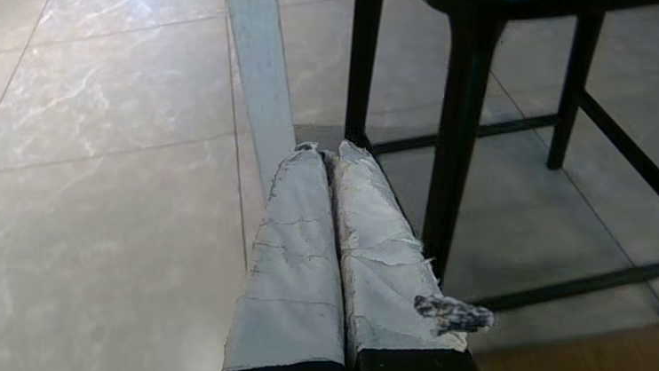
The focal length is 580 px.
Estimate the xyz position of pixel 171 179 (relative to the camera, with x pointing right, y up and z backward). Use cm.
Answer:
(-33.4, 1.2, -119.7)

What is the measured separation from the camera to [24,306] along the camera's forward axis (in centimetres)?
95.4

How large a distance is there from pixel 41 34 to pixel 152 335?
129.1 cm

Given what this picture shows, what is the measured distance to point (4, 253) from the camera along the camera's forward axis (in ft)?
3.448

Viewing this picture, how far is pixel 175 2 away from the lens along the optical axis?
6.084ft

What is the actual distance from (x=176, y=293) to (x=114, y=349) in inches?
5.39

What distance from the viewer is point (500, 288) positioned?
957 millimetres

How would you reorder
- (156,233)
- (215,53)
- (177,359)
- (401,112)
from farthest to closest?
1. (215,53)
2. (401,112)
3. (156,233)
4. (177,359)

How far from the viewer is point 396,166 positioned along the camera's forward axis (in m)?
1.192

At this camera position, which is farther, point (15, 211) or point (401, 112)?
point (401, 112)

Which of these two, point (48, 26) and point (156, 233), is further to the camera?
point (48, 26)

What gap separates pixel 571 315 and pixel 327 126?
0.636 meters

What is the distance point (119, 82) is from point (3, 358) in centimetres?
84.8

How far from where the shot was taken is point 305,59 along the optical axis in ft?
5.006

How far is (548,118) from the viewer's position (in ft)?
3.496

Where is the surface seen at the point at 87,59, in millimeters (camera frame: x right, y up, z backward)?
(-702, 368, -1620)

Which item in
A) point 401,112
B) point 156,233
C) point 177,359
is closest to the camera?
point 177,359

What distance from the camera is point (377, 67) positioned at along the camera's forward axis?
1474 millimetres

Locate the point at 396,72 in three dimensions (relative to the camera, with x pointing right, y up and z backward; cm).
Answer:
(16.2, 28.0, -145.6)

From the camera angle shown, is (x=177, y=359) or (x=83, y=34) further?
(x=83, y=34)

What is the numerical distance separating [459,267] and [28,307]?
74.3cm

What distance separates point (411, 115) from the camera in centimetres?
131.8

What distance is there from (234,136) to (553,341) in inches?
30.20
